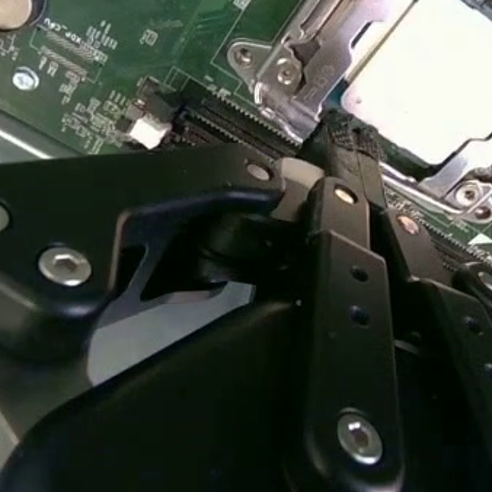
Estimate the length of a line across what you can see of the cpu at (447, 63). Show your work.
Physical size ~ 4.4 cm
Edge pixels: (391, 141), (484, 14)
Size in pixels = sqrt((484 - 391)**2 + (141 - 14)**2) = 157 px
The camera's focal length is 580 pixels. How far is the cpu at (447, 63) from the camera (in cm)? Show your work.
Distance = focal length * physical size / size in pixels = 580 * 4.4 / 157 = 16.3 cm
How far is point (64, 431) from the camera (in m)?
0.056
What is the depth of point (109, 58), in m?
0.173
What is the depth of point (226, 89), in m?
0.175
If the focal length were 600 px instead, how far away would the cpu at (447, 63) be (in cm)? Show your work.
Distance = focal length * physical size / size in pixels = 600 * 4.4 / 157 = 16.8 cm
